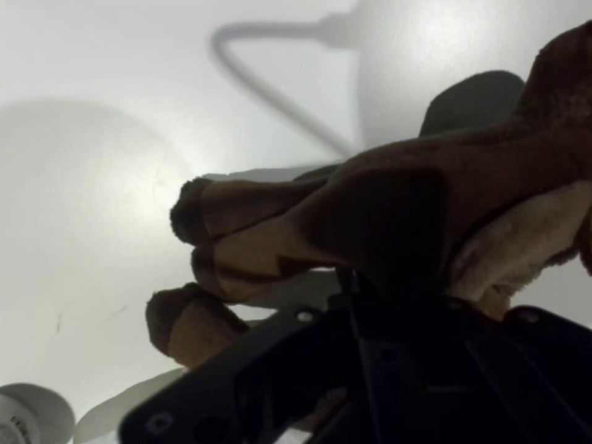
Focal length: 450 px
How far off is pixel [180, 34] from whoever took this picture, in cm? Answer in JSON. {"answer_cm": 20.6}
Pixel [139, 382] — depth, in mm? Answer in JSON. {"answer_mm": 245}
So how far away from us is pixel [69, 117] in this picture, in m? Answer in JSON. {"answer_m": 0.215}
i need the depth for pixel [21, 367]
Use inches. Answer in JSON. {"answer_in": 9.6}
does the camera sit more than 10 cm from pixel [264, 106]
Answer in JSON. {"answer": true}
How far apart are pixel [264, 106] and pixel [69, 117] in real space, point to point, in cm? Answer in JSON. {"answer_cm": 9.1}
